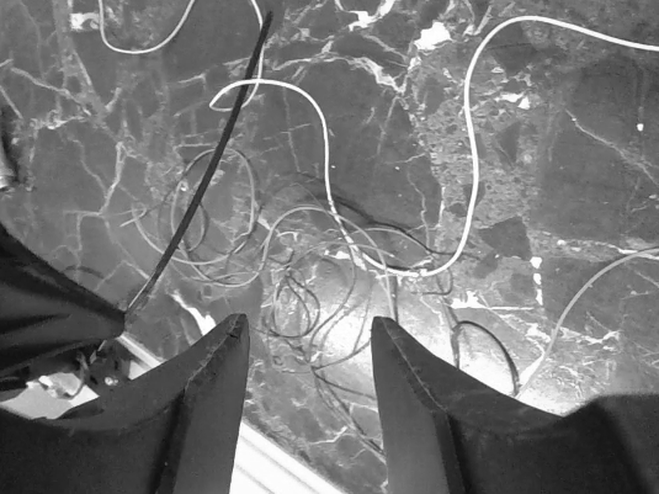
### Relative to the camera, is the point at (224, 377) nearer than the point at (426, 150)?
yes

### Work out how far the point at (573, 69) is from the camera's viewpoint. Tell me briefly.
Around 26 centimeters.

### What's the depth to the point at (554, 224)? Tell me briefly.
27 centimeters from the camera.

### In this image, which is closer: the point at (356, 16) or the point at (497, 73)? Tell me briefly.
the point at (497, 73)

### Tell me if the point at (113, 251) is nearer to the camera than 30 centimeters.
no

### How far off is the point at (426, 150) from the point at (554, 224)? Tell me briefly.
Close to 9 centimeters.

